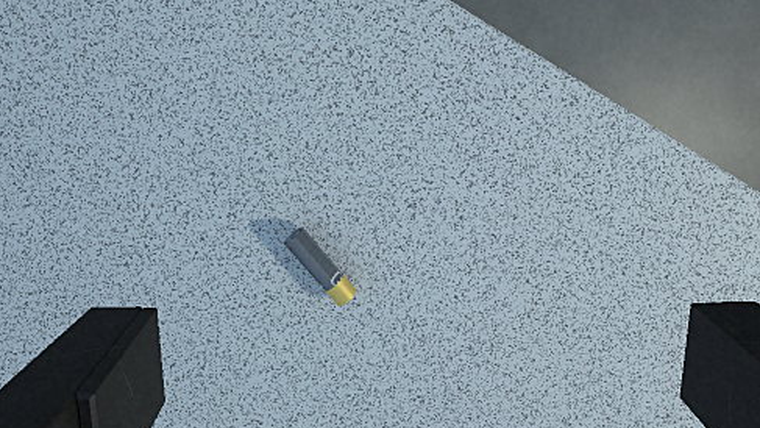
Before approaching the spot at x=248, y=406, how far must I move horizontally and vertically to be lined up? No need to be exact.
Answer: left 82 mm and down 177 mm
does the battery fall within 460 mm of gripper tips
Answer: yes
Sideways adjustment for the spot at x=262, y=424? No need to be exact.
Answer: left 73 mm
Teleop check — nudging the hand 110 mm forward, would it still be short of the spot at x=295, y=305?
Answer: yes
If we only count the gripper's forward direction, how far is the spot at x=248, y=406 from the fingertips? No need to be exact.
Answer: 215 mm
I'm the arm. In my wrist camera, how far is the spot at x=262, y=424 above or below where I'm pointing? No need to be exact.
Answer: down 189 mm
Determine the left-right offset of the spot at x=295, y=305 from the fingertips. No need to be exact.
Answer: left 51 mm
